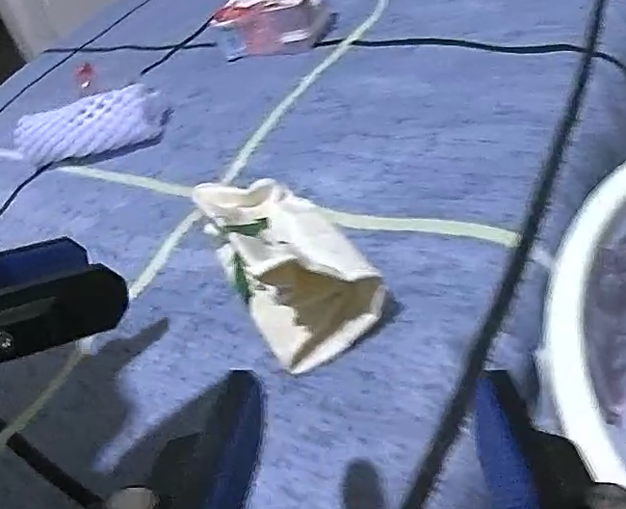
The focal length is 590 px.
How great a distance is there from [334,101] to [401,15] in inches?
4.35

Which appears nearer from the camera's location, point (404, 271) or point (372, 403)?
point (372, 403)

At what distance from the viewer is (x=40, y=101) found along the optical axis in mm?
484

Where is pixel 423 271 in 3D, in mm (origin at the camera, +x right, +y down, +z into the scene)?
(41, 6, 220)

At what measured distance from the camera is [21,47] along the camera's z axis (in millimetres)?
1414

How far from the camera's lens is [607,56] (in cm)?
29.0

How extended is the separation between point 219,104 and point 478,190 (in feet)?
0.640

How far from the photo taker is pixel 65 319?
148 millimetres

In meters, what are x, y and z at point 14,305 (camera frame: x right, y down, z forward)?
(-0.077, 0.013, 0.140)

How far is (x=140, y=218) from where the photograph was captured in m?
0.304

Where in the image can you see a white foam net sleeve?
(90, 118)

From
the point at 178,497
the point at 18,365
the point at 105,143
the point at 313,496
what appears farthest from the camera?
the point at 105,143

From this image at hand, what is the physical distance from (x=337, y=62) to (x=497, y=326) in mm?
225

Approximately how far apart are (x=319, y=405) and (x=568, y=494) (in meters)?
0.122

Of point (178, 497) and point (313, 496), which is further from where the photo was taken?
point (313, 496)

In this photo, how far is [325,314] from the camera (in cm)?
20.4

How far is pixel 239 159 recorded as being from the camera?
31.4cm

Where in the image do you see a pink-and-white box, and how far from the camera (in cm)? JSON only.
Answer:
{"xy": [273, 18], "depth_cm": 37.8}

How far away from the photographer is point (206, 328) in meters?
0.232
